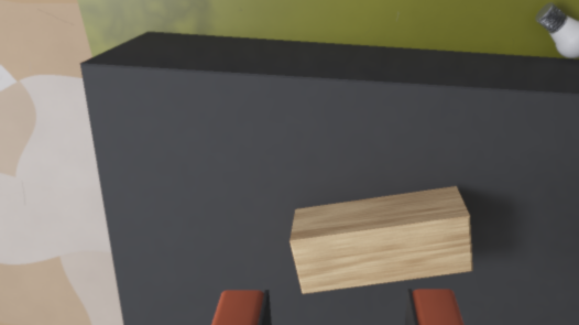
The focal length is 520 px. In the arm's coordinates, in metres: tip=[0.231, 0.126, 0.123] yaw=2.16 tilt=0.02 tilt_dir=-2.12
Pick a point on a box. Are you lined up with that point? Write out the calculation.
Box: pixel (359, 132)
Going straight down, the gripper lands at: (340, 141)
Gap right in the picture ≈ 0.009 m
Gap up in the picture ≈ 0.004 m
Picture right, in the arm's axes = (cos(yaw), sin(yaw)) = (cos(2.16), sin(2.16)) = (-0.556, 0.831)
Picture up, in the arm's axes = (-sin(yaw), cos(yaw)) = (-0.831, -0.556)
Move = gap right * picture right + gap up * picture up = 0.009 * (-0.556, 0.831) + 0.004 * (-0.831, -0.556) = (-0.008, 0.005) m
New position = tip + move = (0.231, 0.126) + (-0.008, 0.005) = (0.223, 0.131) m
Length of the move = sqrt((-0.008)^2 + 0.005^2) = 0.009 m
Lined up (within 0.02 m)? 0.009 < 0.02, so yes
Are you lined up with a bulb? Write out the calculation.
Bulb: pixel (566, 31)
Going straight down, the gripper lands at: (340, 141)
Gap right in the picture ≈ 0.119 m
Gap up in the picture ≈ 0.037 m
Picture right, in the arm's axes = (cos(yaw), sin(yaw)) = (cos(2.16), sin(2.16)) = (-0.556, 0.831)
Picture up, in the arm's axes = (-sin(yaw), cos(yaw)) = (-0.831, -0.556)
Move = gap right * picture right + gap up * picture up = 0.119 * (-0.556, 0.831) + 0.037 * (-0.831, -0.556) = (-0.097, 0.078) m
New position = tip + move = (0.231, 0.126) + (-0.097, 0.078) = (0.134, 0.204) m
Length of the move = sqrt((-0.097)^2 + 0.078^2) = 0.124 m
Lined up (within 0.02 m)? 0.124 >= 0.02, so no
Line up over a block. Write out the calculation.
Block: pixel (382, 240)
Going straight down, the gripper lands at: (340, 141)
Gap right in the picture ≈ 0.017 m
Gap up in the picture ≈ -0.033 m
Picture right, in the arm's axes = (cos(yaw), sin(yaw)) = (cos(2.16), sin(2.16)) = (-0.556, 0.831)
Picture up, in the arm's axes = (-sin(yaw), cos(yaw)) = (-0.831, -0.556)
Move = gap right * picture right + gap up * picture up = 0.017 * (-0.556, 0.831) + (-0.033) * (-0.831, -0.556) = (0.018, 0.032) m
New position = tip + move = (0.231, 0.126) + (0.018, 0.032) = (0.249, 0.158) m
Length of the move = sqrt(0.018^2 + 0.032^2) = 0.037 m
Lined up to begin with (within 0.02 m)? 0.037 >= 0.02, so no
